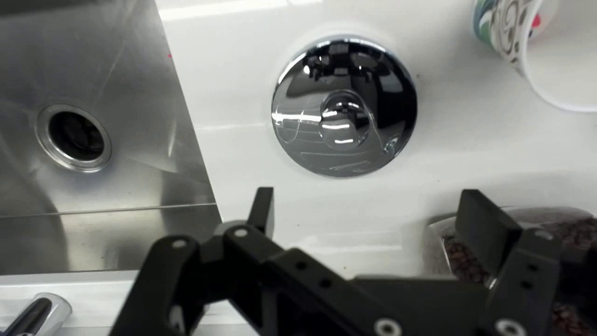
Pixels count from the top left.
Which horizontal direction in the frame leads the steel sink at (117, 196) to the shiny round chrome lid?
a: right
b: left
a
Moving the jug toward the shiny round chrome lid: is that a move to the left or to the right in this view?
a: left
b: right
a
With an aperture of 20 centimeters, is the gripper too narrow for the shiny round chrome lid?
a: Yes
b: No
b
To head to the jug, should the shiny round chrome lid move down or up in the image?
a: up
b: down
b
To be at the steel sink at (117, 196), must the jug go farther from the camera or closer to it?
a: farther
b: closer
a
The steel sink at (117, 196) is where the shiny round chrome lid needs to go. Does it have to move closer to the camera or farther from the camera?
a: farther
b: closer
a
